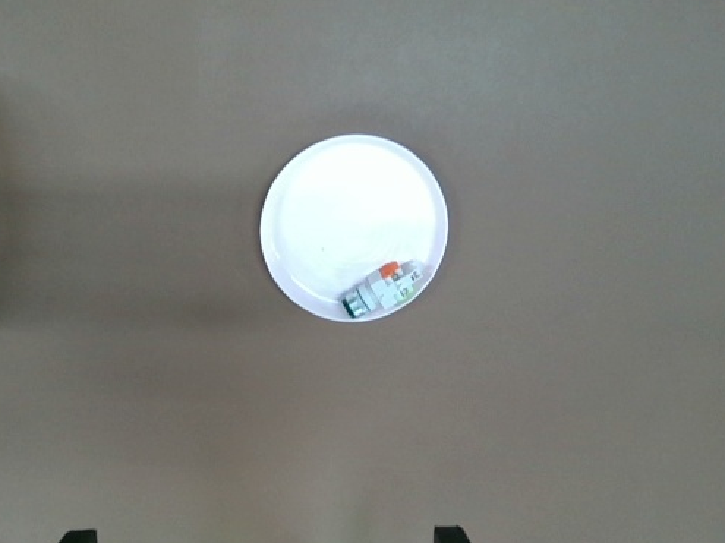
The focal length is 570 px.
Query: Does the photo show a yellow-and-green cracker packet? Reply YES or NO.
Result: NO
Query: What's the plate's width? [cm] Digits only. It may not be in the frame, in which case answer 'N/A'.
Result: 18.5
